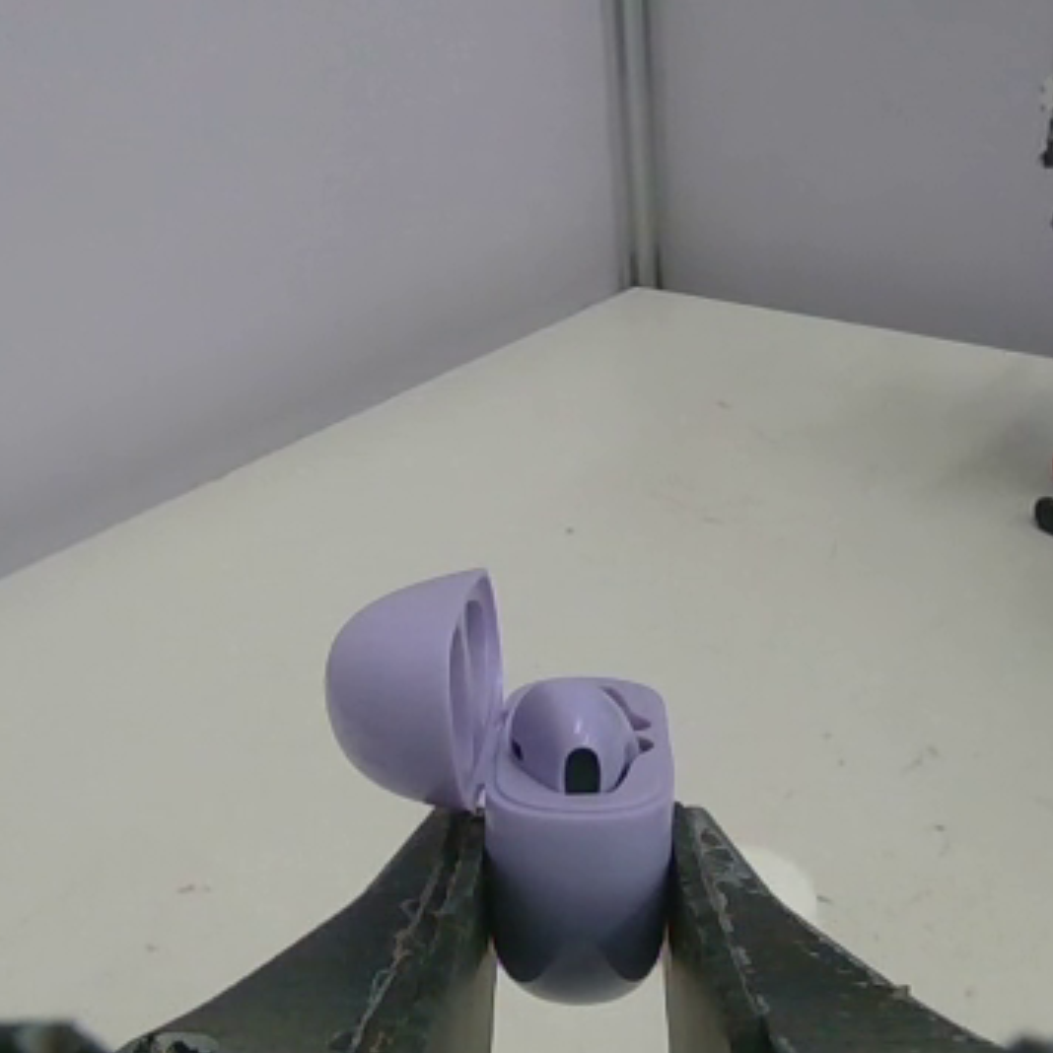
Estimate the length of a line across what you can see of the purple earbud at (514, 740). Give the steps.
Actual size ~ 4.8 cm
Edge pixels: (403, 591), (660, 937)
Size in the image = sqrt((660 - 403)**2 + (937 - 591)**2) = 431 px
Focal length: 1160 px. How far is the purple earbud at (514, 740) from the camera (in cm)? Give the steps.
Depth = focal length * actual size / size in the image = 1160 * 4.8 / 431 = 12.9 cm
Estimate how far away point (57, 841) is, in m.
0.439
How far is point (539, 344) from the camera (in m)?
0.838
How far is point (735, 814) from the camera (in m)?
0.418
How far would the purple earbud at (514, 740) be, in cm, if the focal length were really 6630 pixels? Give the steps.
Depth = focal length * actual size / size in the image = 6630 * 4.8 / 431 = 73.8 cm
